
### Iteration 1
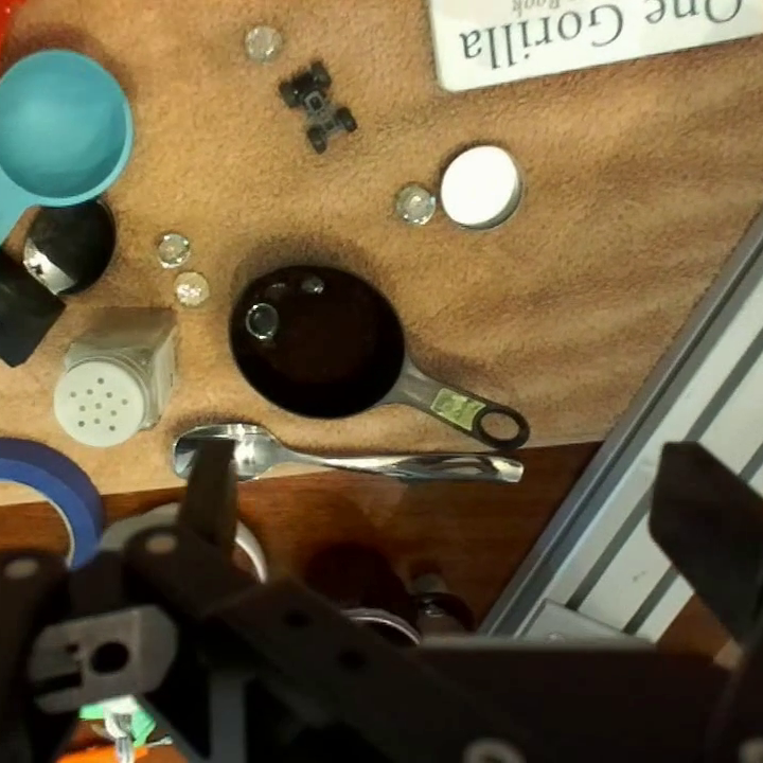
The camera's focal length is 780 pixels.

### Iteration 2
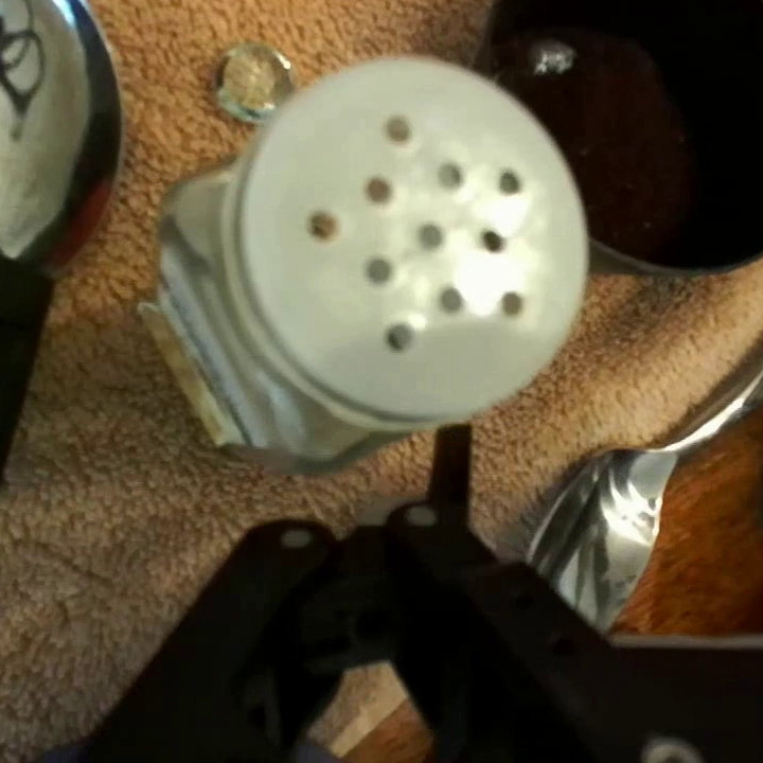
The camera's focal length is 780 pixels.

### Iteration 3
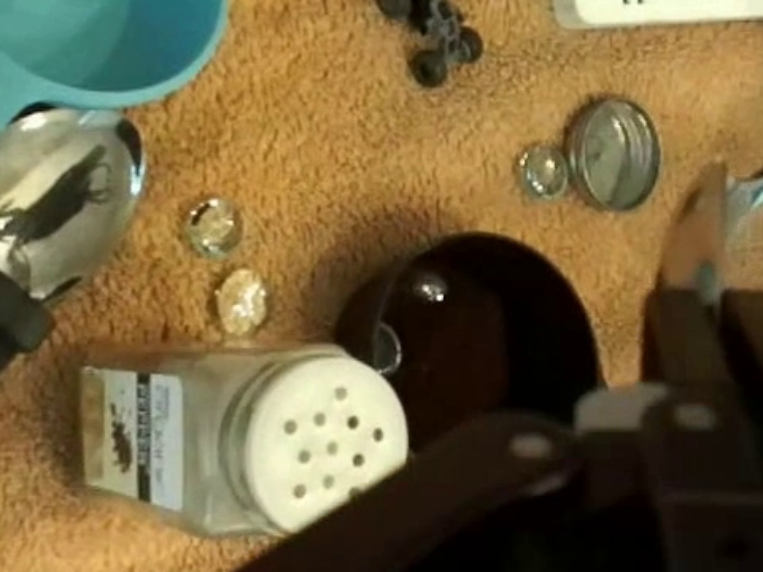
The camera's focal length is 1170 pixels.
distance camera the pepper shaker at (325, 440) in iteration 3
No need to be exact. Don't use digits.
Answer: Twenty-five centimetres.
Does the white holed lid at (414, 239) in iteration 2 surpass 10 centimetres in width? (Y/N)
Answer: N.
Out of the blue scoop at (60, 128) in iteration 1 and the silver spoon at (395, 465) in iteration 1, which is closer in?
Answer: The blue scoop.
